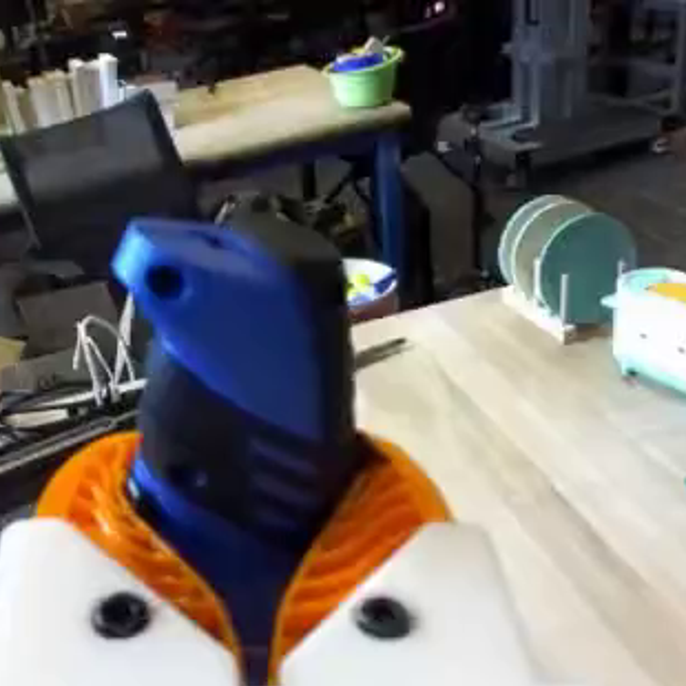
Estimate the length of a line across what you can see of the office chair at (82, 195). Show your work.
Real span: about 41.7 cm
Edge pixels: (25, 217), (181, 159)
Span in the image = sqrt((181 - 25)^2 + (217 - 159)^2) = 166 px
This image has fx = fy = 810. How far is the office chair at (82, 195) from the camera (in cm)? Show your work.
Depth = focal length * real span / span in the image = 810 * 41.7 / 166 = 203.5 cm
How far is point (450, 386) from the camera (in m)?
0.831
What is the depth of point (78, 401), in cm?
87.2
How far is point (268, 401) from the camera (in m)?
0.143
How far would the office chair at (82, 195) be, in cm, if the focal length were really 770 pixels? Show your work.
Depth = focal length * real span / span in the image = 770 * 41.7 / 166 = 193.4 cm
